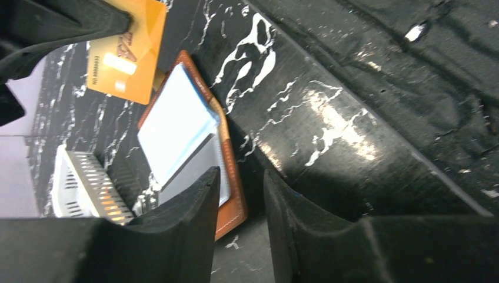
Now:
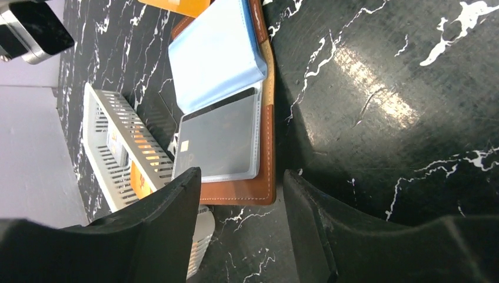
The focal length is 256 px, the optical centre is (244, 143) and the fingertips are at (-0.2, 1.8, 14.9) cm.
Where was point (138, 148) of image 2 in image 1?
[104, 210]
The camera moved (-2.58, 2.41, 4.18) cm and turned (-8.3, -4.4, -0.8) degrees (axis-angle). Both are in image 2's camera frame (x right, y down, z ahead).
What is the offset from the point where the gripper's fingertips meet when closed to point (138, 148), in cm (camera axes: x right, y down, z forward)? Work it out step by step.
Same point in image 1: (104, 210)
Lens distortion: small
With the camera's turn undone = (104, 210) rotated by (8.3, 4.4, 0.8) degrees = (131, 168)
Shift in y = 168 - 148 = 20 px
Pixels from centre = 168 - 143 = 25 px
Depth = (focal length * move down - pixels from centre * move ahead) / shift = (256 * 2.41 - 25 * 4.18) / 20 = (616.96 - 104.5) / 20 = 512.46 / 20 = 25.6 cm
Right of the camera = (x - centre x) * depth / focal length = (138 - 244) * 25.6 / 256 = -10.6 cm
Down from the camera = (y - centre y) * depth / focal length = (148 - 143) * 25.6 / 256 = 0.5 cm
Offset = (right, down, depth) - fingertips = (-10.6, 0.5, 25.6) - (-0.2, 1.8, 14.9) = (-10.4, -1.3, 10.7) cm
Between the fingers? no
